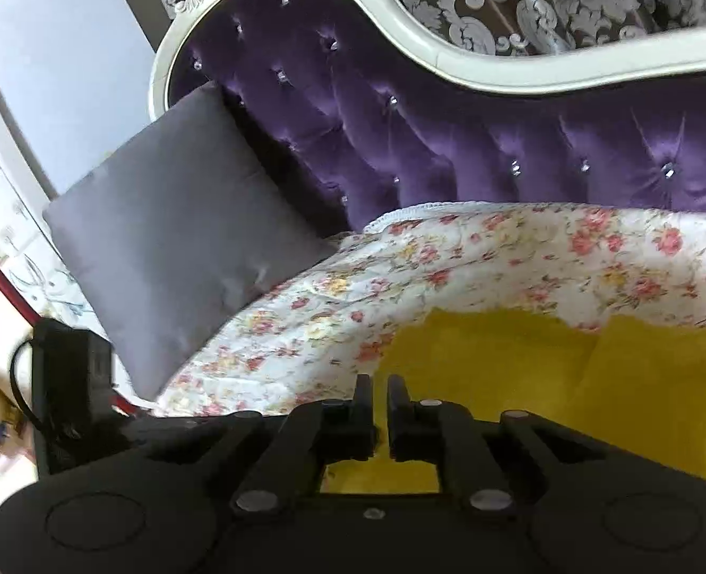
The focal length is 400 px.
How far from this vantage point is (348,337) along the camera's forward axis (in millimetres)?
399

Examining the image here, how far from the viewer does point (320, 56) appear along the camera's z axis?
0.514 metres

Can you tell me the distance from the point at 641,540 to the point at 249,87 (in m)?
0.685

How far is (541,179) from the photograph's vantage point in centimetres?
41.2

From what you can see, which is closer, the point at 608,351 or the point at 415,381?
the point at 608,351

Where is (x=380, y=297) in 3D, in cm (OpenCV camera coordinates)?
(2.9, 1.1, 42.0)

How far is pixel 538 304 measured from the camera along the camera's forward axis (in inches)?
11.76

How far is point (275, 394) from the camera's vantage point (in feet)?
1.260

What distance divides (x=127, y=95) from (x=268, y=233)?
501 mm

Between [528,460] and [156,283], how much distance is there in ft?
1.758

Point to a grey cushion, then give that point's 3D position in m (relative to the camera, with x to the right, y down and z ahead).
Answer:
(175, 227), at (-0.248, -0.083, 0.512)

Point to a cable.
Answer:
(13,379)

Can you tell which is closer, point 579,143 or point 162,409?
point 579,143

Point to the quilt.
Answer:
[478, 264]

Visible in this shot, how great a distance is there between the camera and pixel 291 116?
0.586 meters

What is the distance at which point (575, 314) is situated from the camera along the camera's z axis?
272 millimetres

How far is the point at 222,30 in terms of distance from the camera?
54.8 cm

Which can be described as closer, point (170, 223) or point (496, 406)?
point (496, 406)

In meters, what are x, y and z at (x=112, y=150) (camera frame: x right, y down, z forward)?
(-0.506, -0.287, 0.684)

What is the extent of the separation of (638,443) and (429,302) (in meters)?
0.238
